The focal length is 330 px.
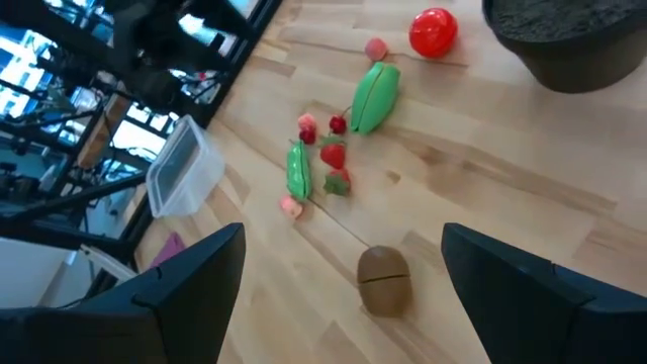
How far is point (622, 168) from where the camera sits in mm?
246

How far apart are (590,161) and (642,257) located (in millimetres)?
78

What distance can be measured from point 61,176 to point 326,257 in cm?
173.9

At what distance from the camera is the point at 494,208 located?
0.295 meters

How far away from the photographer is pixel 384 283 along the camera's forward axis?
0.293m

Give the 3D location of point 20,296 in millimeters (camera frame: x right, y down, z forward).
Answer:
(-3149, 1222, 3397)

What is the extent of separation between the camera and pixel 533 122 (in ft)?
0.982

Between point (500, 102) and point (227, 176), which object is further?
point (227, 176)

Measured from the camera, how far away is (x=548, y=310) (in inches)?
2.58

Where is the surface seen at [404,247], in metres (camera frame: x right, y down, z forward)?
(0.085, 0.069, 0.338)

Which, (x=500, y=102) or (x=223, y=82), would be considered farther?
(x=223, y=82)

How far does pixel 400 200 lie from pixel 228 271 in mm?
294

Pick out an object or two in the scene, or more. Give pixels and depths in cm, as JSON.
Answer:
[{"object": "kiwi-like ball", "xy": [384, 280], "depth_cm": 29.4}]

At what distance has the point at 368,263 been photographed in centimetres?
30.8

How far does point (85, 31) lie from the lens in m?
0.548

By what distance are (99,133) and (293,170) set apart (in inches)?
58.39

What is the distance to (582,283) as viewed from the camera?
66mm

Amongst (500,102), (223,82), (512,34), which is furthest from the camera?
(223,82)
